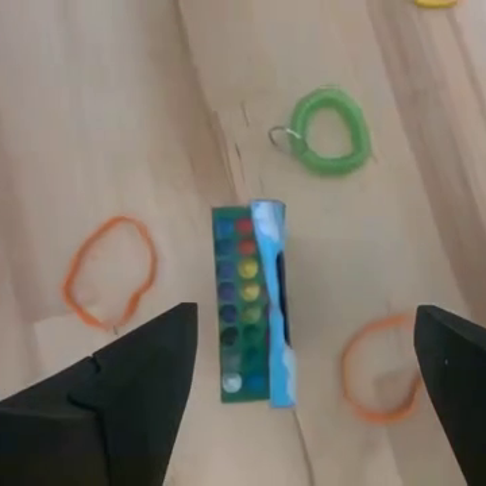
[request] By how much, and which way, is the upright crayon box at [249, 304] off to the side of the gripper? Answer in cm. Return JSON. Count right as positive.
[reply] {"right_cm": -1.9}
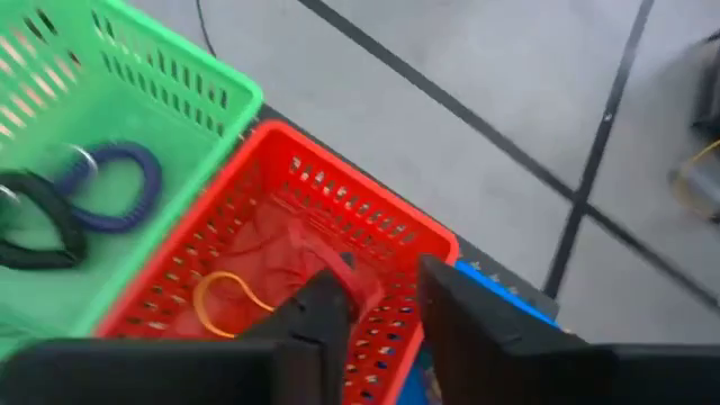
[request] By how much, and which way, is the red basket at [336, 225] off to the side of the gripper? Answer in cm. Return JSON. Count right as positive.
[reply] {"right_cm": -2.2}
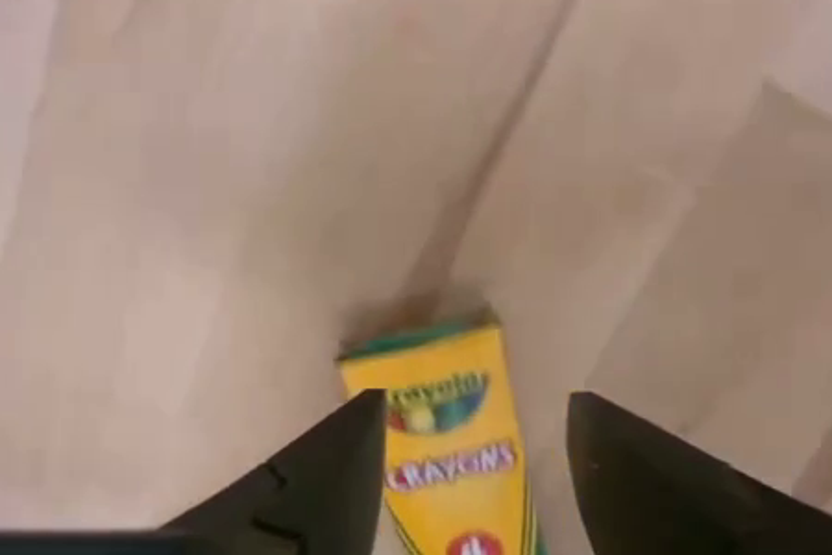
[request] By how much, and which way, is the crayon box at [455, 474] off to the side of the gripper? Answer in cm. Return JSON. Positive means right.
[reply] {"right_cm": -0.5}
